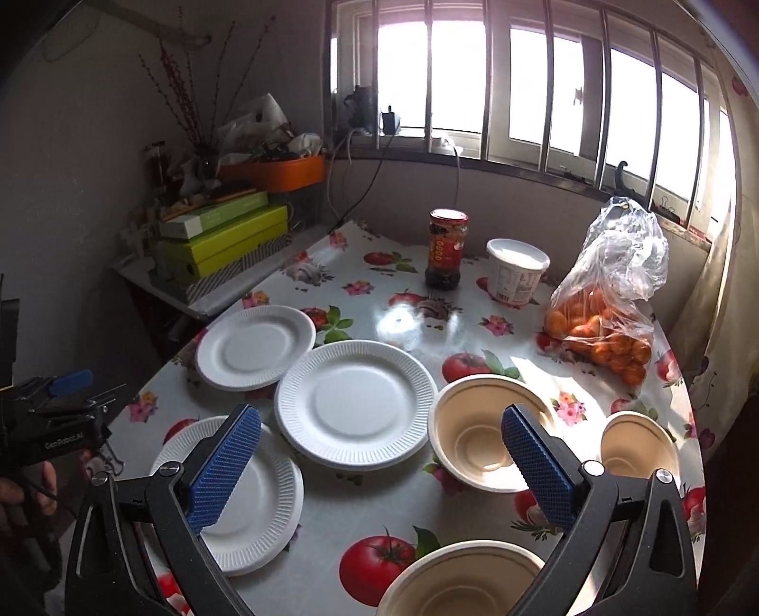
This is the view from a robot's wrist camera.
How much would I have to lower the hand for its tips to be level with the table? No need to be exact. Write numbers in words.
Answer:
one hundred fifty-eight millimetres
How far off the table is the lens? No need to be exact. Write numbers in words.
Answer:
two hundred sixty-five millimetres
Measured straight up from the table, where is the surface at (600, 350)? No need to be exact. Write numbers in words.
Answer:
twenty-five millimetres
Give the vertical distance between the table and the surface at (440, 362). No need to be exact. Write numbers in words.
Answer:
zero millimetres
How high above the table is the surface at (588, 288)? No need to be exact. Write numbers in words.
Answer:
eighty-nine millimetres
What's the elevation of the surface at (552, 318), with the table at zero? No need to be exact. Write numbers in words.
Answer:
thirty-one millimetres
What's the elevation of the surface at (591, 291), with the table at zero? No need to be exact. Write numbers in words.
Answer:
eighty-six millimetres
